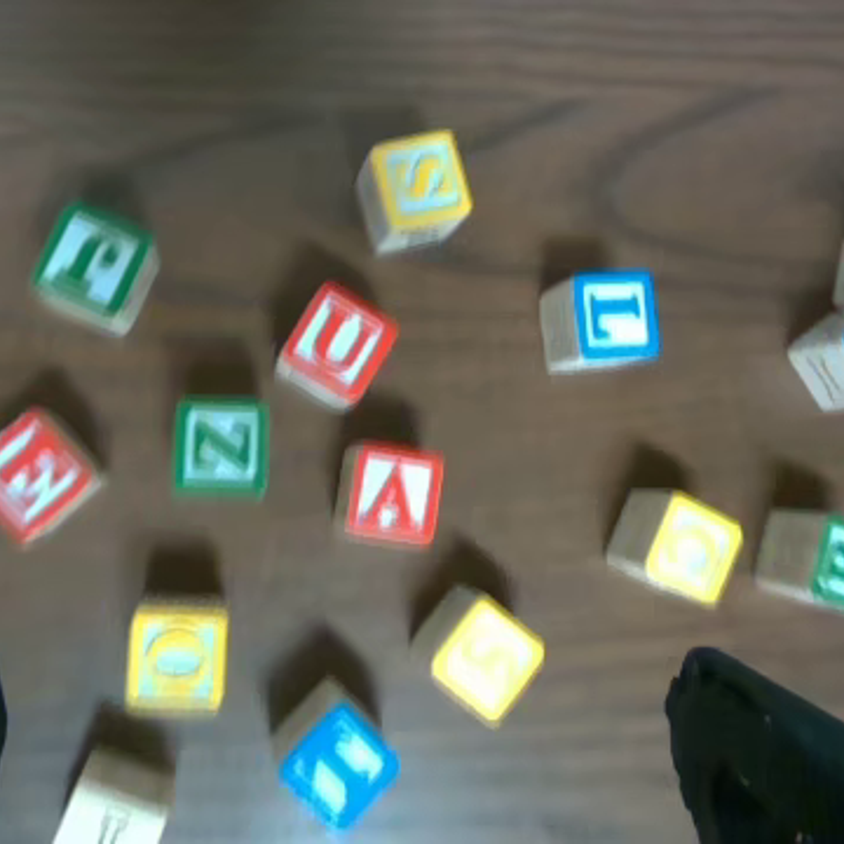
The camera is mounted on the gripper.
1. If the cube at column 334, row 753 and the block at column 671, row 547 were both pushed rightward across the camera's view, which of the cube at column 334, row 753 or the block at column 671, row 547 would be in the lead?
the block
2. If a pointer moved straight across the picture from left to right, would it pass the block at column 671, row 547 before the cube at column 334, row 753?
no
